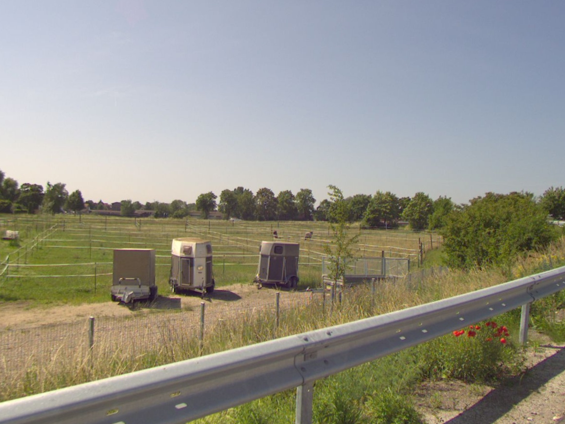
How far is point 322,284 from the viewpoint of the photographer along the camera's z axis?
82.8 ft

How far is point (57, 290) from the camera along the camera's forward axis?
2380cm

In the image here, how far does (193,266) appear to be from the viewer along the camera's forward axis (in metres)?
24.1

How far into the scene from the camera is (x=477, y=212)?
99.4 feet

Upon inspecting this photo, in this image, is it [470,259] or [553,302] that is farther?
[470,259]

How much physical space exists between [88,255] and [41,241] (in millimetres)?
13452

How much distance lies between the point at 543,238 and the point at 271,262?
48.0 ft

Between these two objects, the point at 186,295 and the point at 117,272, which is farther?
the point at 186,295

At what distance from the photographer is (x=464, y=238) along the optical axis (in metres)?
28.3

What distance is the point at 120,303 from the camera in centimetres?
2084

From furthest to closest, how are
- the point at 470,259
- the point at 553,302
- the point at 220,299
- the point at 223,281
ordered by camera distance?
the point at 223,281, the point at 470,259, the point at 220,299, the point at 553,302

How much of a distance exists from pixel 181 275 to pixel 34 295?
7.14 meters

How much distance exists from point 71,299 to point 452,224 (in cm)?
2242

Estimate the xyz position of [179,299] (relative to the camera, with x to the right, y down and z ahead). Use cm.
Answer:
(-503, 405, 2292)

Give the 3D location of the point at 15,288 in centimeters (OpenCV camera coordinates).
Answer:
(-1369, 375, 2369)

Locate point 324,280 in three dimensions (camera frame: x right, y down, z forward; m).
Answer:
(2.26, 3.57, 26.34)

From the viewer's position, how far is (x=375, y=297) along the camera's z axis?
15905 millimetres

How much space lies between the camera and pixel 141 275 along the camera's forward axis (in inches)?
830

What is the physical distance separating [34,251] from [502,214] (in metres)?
37.3

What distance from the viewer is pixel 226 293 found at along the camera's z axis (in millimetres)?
25033

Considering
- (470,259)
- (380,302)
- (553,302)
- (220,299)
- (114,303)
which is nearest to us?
(553,302)

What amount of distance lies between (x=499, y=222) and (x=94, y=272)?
24283mm
